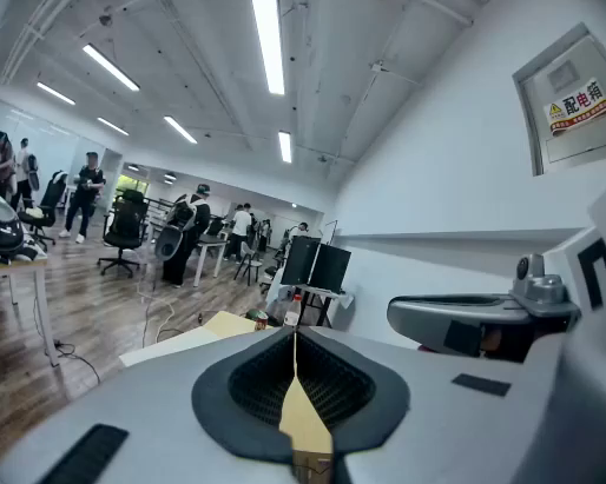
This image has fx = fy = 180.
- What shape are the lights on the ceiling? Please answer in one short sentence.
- They are long, narrow rectangles.
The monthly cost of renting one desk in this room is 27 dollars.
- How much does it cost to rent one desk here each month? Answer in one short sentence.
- Renting one desk costs 27 dollars a month.
- How far does the camera sit from point 315,243?
- 1.86 meters
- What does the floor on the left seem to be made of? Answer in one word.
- Wood
- Is point 341,95 nearer the camera than the spot located at 229,324, or is it the reverse?
- the spot located at 229,324
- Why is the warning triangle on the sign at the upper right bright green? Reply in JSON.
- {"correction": "The warning triangle is not green; it is yellow."}
